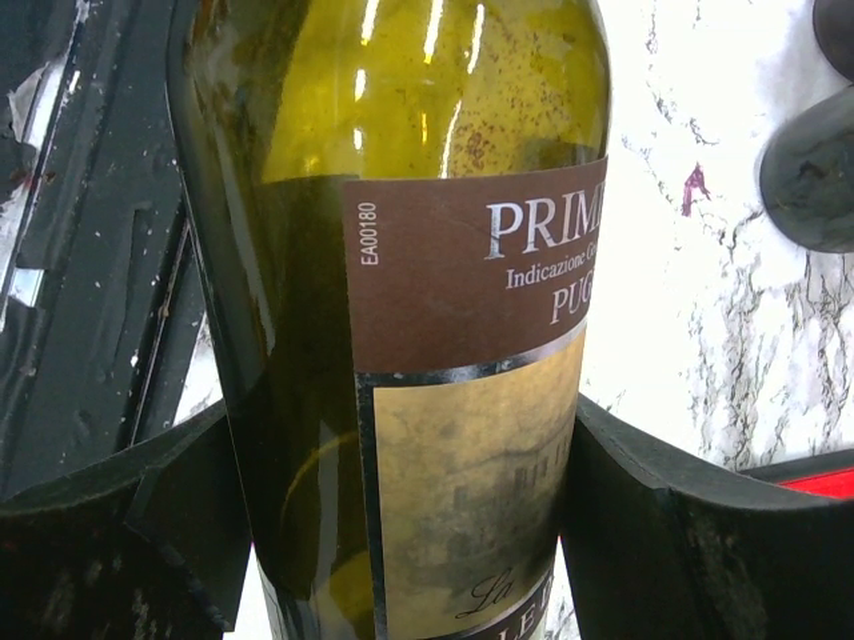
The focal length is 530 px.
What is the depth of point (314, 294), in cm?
6.9
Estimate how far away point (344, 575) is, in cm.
9.1
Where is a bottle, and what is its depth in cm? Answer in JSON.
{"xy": [427, 267], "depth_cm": 6.6}
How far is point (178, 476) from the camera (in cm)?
8.8
